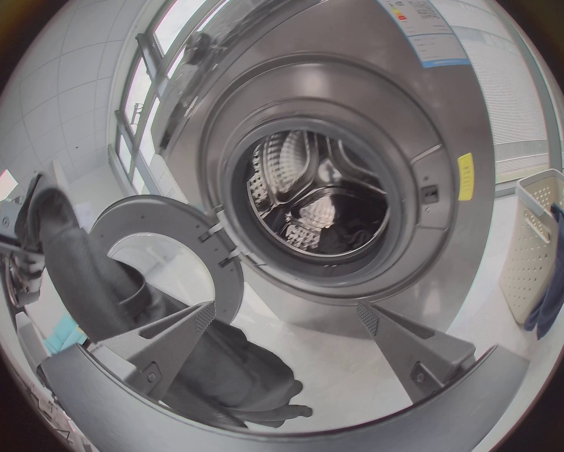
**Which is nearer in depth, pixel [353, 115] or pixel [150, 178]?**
Pixel [353, 115]

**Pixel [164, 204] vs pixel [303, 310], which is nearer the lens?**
Pixel [164, 204]

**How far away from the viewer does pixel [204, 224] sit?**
Around 31.6 centimetres

